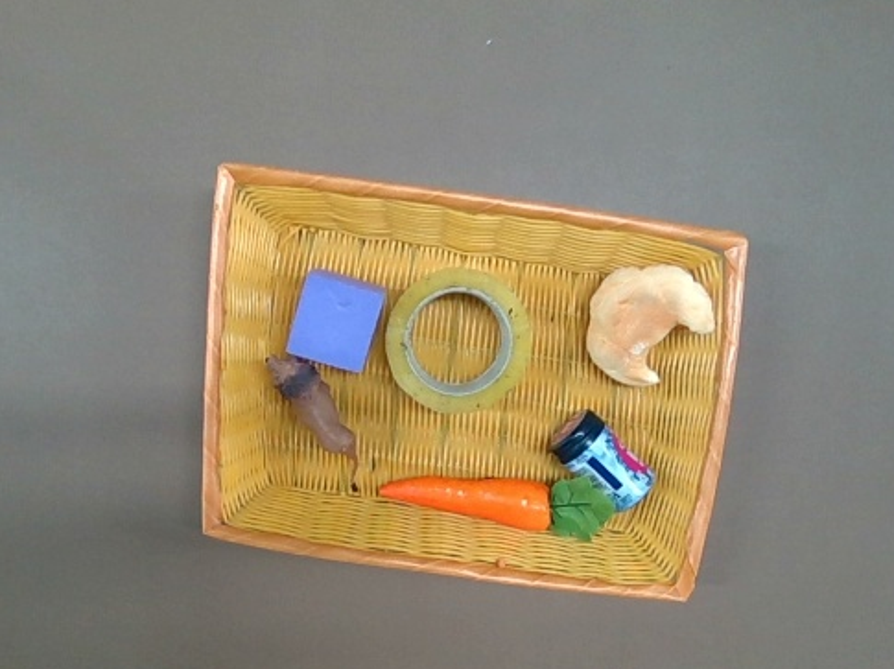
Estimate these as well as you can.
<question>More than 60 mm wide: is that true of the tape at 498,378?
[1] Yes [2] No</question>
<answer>1</answer>
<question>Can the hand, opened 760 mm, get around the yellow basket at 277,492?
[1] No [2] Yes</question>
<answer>2</answer>
